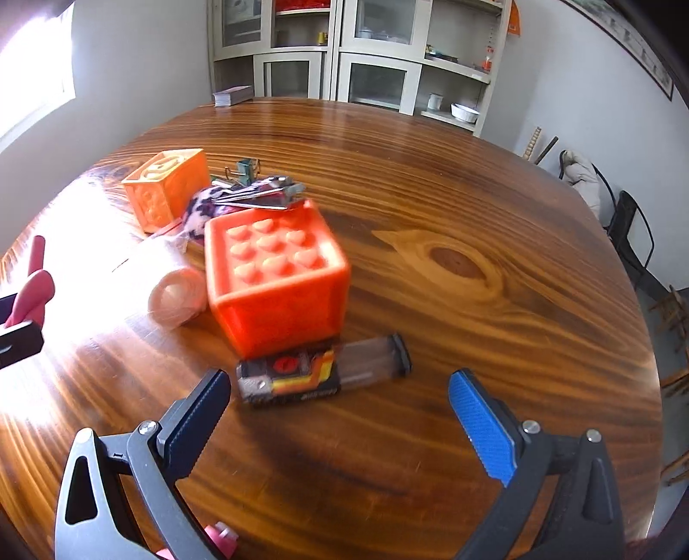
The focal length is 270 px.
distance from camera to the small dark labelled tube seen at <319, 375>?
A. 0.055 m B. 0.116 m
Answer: B. 0.116 m
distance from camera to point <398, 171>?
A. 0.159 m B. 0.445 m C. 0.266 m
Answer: C. 0.266 m
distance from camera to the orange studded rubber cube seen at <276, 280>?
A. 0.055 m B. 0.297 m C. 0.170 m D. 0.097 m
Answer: D. 0.097 m
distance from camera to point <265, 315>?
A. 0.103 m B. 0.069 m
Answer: A. 0.103 m
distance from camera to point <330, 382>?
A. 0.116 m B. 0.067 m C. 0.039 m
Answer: A. 0.116 m
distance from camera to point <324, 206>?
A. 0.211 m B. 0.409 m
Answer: A. 0.211 m
